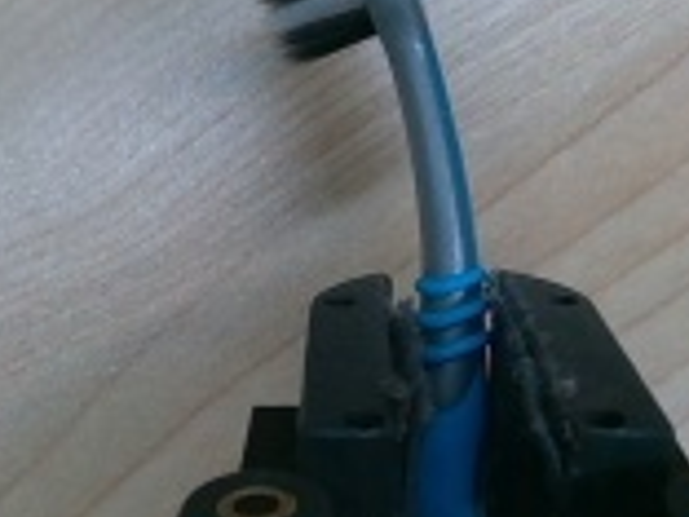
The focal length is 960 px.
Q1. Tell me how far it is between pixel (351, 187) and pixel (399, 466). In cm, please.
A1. 5.8

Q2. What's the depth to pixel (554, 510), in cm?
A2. 7.7

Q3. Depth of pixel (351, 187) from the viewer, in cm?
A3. 13.0

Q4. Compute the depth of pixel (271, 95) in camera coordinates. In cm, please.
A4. 13.2

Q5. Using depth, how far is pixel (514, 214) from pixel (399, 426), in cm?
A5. 5.8

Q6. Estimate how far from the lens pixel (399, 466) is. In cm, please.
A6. 7.9

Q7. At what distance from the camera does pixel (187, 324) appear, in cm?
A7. 12.6

